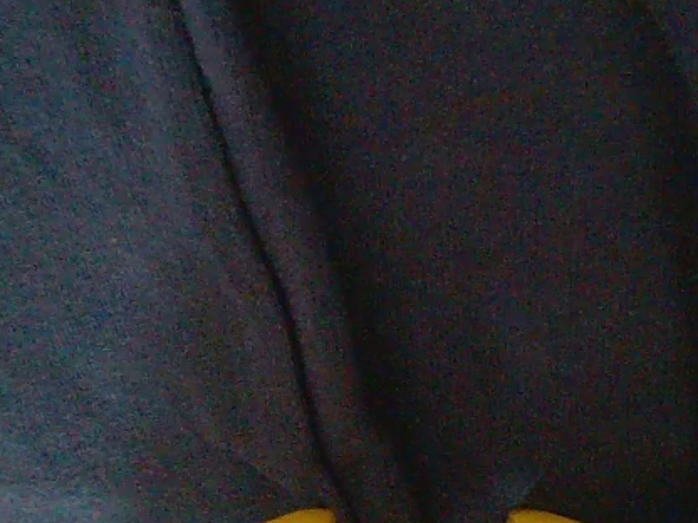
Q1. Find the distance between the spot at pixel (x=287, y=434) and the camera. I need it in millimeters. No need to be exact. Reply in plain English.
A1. The spot at pixel (x=287, y=434) lies at roughly 88 mm from the camera.

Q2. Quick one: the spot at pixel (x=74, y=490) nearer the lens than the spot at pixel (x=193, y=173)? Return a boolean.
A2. False

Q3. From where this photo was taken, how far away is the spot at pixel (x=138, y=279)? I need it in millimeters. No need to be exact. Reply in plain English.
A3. The spot at pixel (x=138, y=279) sits 86 mm from the camera.

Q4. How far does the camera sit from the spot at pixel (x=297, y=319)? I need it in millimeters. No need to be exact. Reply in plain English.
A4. From where the picture was taken, the spot at pixel (x=297, y=319) is about 81 mm away.

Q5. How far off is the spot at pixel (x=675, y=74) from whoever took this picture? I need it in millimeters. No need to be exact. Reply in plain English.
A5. The distance from the camera to the spot at pixel (x=675, y=74) comes out to 61 mm.

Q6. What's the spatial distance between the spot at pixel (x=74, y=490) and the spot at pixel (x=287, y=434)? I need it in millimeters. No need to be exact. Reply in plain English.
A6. The distance of the spot at pixel (x=74, y=490) from the spot at pixel (x=287, y=434) is about 39 mm.

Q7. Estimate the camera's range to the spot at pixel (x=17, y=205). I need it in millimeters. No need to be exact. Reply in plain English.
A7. Seen from the camera, the spot at pixel (x=17, y=205) lies at a depth of 88 mm.

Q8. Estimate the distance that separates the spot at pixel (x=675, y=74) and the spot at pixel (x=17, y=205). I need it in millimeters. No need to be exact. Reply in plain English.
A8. The spot at pixel (x=675, y=74) and the spot at pixel (x=17, y=205) sit about 79 mm from each other.

